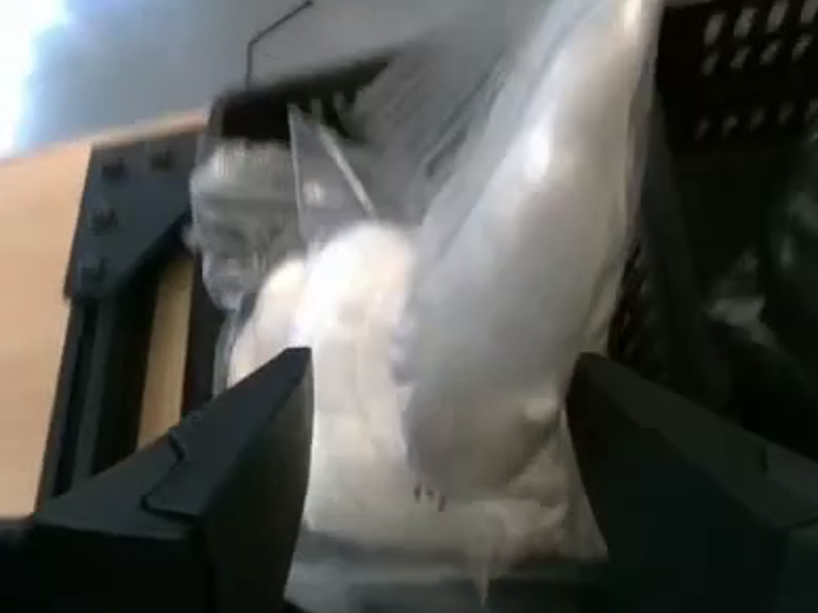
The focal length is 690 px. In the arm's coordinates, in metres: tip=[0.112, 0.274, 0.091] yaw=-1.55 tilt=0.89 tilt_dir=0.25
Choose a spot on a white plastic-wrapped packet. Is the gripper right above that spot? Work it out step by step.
White plastic-wrapped packet: pixel (477, 342)
Spot straight below the gripper: (438, 393)
Error right in the picture ≈ 0.008 m
Error up in the picture ≈ 0.005 m
Picture right, in the arm's axes = (cos(yaw), sin(yaw)) = (cos(-1.55), sin(-1.55)) = (0.021, -1.000)
Picture up, in the arm's axes = (-sin(yaw), cos(yaw)) = (1.000, 0.021)
Move = error right · picture right + error up · picture up = 0.008 · (0.021, -1.000) + 0.005 · (1.000, 0.021) = (0.005, -0.008) m
Target = tip + move = (0.112, 0.274) + (0.005, -0.008) = (0.117, 0.266) m
Distance to move = √(0.005² + (-0.008)²) = 0.009 m
Lined up (within 0.02 m)? 0.009 < 0.02, so yes
